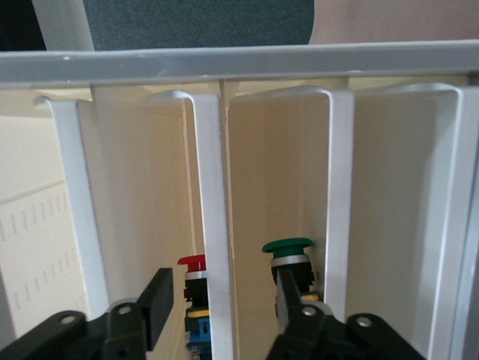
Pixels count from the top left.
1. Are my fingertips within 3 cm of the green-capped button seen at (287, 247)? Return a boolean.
false
